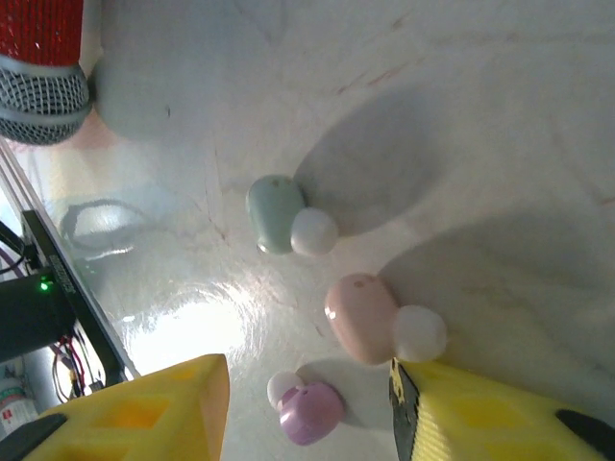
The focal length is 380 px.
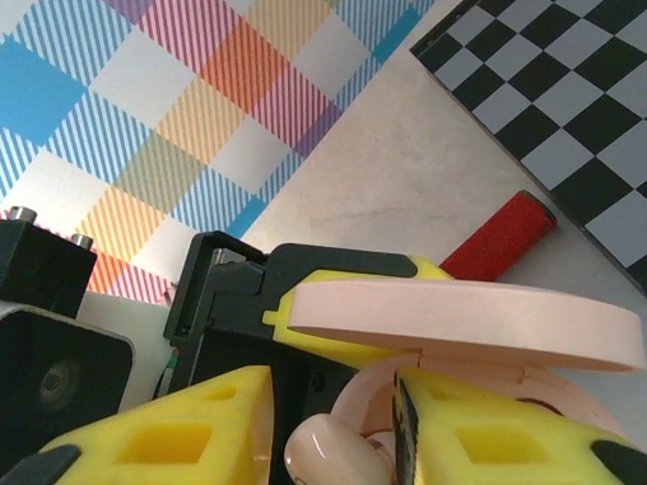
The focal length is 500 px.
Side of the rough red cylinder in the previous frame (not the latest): left.
